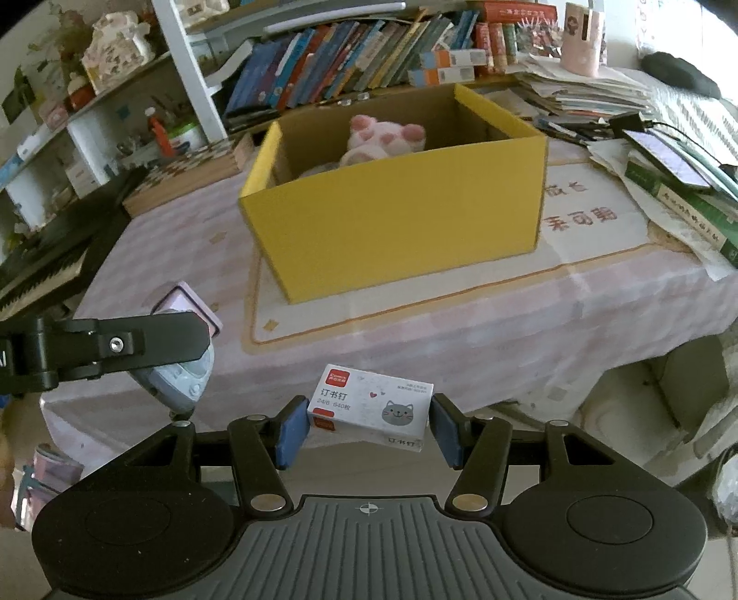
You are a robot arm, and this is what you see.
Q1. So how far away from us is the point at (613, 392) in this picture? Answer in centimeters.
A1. 85.1 centimeters

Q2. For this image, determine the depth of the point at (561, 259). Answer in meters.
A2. 0.283 meters

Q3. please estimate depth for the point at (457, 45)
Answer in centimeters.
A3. 58.9 centimeters

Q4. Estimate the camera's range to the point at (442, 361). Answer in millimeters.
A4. 287 millimeters

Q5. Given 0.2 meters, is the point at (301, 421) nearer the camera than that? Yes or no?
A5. yes

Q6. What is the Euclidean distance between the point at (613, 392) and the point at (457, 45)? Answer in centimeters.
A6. 104.6 centimeters

